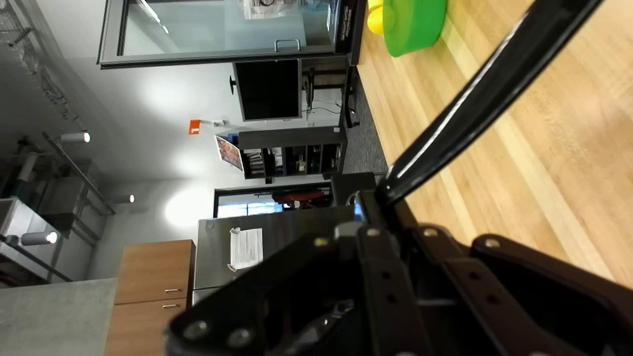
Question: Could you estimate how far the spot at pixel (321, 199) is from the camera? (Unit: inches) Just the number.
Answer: 224

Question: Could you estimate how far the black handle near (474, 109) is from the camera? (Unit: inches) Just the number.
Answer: 4

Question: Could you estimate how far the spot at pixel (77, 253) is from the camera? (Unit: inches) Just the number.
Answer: 179

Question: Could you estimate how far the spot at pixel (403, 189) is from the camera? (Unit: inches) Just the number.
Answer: 6

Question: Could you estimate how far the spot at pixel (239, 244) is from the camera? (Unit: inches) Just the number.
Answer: 100

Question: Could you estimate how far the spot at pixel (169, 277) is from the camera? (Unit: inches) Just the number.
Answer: 112

